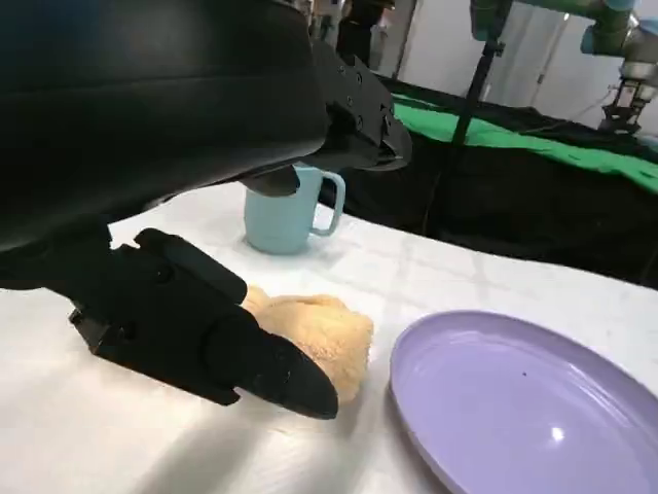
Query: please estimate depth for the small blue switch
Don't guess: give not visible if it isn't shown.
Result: not visible
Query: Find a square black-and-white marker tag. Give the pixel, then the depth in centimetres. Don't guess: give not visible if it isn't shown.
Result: not visible
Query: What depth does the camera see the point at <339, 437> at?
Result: ~23.9 cm
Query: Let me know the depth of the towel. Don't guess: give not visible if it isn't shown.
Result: ~23.1 cm
